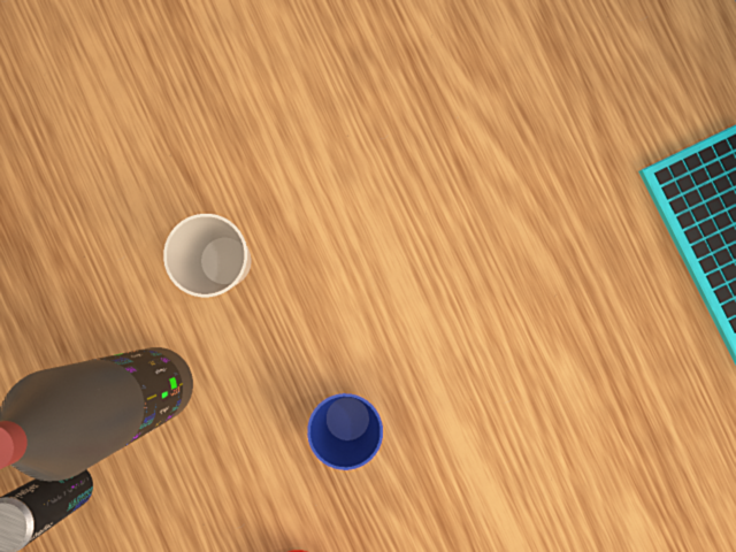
Is it the bottle located at column 90, row 411 or the cup located at column 345, row 431 that's closer to the camera? Answer in a sentence.
=> Checking the bottle located at column 90, row 411 against the cup located at column 345, row 431, the one with less depth is the bottle.
I'm trying to tell which is farther from the camera, the surface at column 699, row 324 or the can located at column 39, row 508. Answer in a sentence.
=> Of the surface at column 699, row 324 and the can located at column 39, row 508, the more remote from the camera is the surface at column 699, row 324.
Which is further into the scene, the surface at column 335, row 461 or the surface at column 9, row 404? Answer in a sentence.
=> Of the surface at column 335, row 461 and the surface at column 9, row 404, the one sitting further away is the surface at column 335, row 461.
